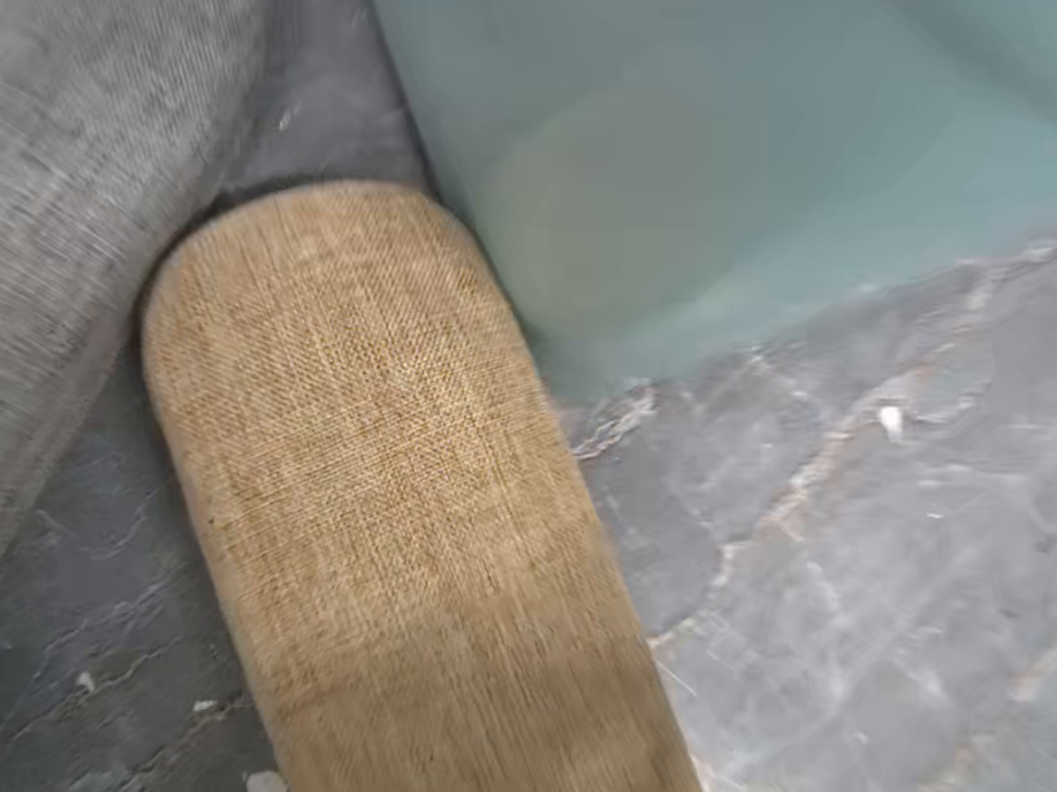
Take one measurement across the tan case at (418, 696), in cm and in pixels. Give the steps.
Physical size ≈ 6.0 cm
Edges: (275, 751), (636, 614)
Size in the image = √((636 − 275)² + (751 − 614)²) = 386 px
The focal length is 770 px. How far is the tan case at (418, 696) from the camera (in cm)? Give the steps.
Depth = focal length × physical size ÷ size in the image = 770 × 6.0 ÷ 386 = 12.0 cm
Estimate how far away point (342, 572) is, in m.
0.116
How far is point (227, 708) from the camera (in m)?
0.143
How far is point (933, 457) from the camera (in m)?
0.186
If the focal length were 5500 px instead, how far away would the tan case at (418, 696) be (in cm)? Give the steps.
Depth = focal length × physical size ÷ size in the image = 5500 × 6.0 ÷ 386 = 85.5 cm
